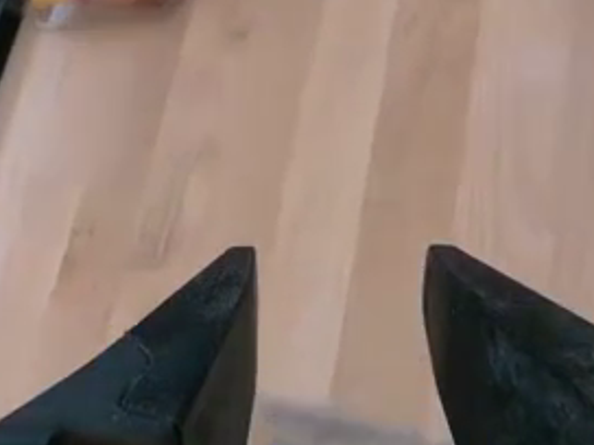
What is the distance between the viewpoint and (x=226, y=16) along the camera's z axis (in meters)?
0.44

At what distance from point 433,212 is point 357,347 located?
0.07 meters

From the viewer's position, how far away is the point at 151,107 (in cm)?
44.1

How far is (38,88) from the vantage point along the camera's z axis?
1.607ft

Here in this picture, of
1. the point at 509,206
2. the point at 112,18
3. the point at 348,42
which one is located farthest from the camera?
the point at 112,18

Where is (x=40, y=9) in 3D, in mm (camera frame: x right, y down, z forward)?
(-182, -151, 486)

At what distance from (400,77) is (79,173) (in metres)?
0.21

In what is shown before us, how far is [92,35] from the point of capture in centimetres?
48.4

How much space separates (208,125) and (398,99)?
11.6 cm

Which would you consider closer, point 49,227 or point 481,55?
point 481,55

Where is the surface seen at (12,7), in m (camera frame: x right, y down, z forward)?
(-0.212, -0.160, 0.509)

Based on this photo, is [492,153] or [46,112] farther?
[46,112]

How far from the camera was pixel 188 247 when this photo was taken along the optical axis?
39.7 centimetres

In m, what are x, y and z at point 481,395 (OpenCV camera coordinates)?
(0.022, 0.021, 0.087)

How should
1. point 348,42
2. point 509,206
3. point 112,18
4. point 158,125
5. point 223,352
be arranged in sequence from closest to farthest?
point 223,352
point 509,206
point 348,42
point 158,125
point 112,18

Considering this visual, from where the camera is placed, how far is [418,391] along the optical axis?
32.3 centimetres

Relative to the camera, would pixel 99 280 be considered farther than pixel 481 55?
Yes

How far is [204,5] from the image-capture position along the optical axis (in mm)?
451

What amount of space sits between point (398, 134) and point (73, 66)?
24.7 centimetres

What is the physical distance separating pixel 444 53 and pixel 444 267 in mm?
290

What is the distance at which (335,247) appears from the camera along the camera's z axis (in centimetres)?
36.1

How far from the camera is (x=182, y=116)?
16.87 inches
